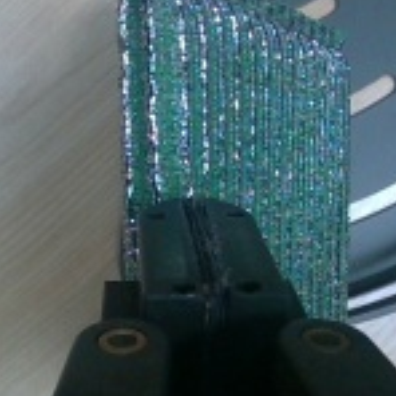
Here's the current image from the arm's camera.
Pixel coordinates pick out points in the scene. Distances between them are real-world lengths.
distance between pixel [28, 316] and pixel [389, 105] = 16.7 cm
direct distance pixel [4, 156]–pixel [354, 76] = 14.2 cm
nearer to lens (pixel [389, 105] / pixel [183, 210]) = Pixel [183, 210]
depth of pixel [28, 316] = 22.4 cm
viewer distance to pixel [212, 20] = 14.4 cm
